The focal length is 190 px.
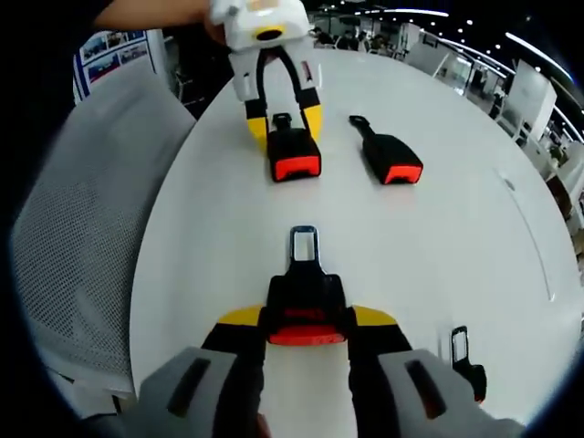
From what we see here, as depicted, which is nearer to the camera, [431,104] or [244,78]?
[244,78]

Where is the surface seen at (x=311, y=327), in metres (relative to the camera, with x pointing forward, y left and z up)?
(0.102, -0.007, -0.061)

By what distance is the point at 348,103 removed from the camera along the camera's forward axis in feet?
1.034

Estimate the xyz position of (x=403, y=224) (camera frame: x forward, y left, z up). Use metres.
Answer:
(0.166, -0.100, -0.002)

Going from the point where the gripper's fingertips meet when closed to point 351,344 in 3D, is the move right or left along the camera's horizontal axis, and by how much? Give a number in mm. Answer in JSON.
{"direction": "right", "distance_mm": 22}

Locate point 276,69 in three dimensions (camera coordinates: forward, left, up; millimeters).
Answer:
(512, 76, 533)

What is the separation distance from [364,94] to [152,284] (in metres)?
0.506

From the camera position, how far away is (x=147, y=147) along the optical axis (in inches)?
7.98

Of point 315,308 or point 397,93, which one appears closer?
point 315,308

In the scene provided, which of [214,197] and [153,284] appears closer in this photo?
[153,284]

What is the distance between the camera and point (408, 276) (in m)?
0.139

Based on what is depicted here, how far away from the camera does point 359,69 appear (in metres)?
0.534

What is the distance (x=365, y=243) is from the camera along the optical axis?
0.516 feet

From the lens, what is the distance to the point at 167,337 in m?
0.113

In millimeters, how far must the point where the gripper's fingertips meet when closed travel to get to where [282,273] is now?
35

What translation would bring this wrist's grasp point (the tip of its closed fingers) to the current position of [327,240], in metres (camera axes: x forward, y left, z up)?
(0.035, -0.020, 0.047)

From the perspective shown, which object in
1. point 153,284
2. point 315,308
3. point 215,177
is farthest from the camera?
point 215,177

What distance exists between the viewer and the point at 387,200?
0.597 feet

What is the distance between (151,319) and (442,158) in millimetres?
415

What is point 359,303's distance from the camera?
0.428ft

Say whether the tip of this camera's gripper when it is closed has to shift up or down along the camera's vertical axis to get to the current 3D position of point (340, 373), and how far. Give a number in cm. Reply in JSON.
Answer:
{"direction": "down", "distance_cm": 4.3}

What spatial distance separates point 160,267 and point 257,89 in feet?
0.686

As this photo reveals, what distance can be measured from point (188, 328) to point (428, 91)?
2.861ft

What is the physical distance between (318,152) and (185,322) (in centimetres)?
19.3

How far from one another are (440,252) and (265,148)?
0.214 m

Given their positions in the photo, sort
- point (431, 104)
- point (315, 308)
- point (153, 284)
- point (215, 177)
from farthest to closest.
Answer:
point (431, 104), point (215, 177), point (153, 284), point (315, 308)

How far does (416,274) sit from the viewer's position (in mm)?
139
